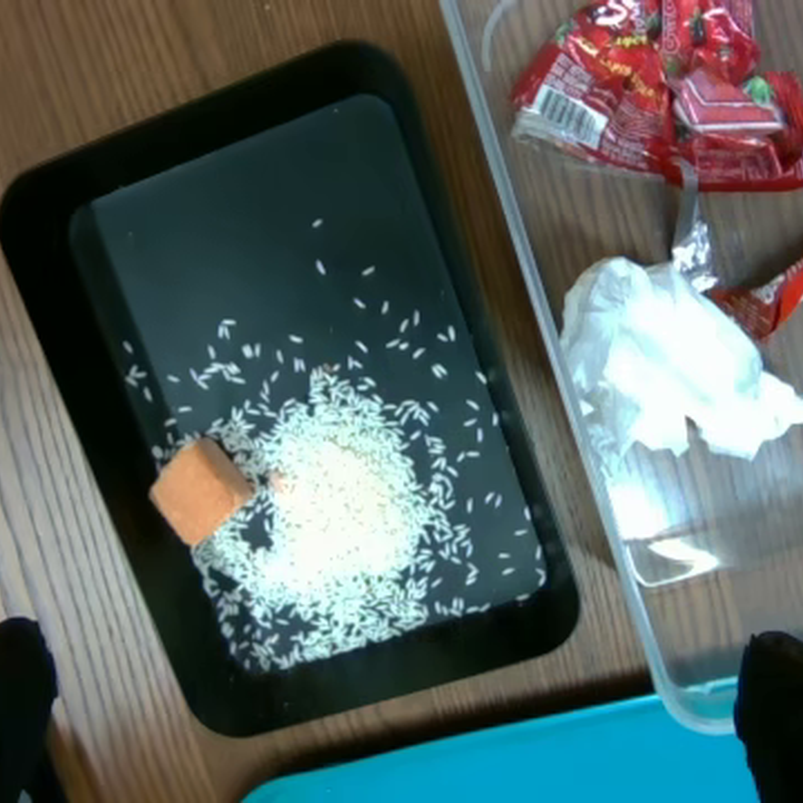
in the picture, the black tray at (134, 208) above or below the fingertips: above
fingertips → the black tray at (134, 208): 29.8 centimeters
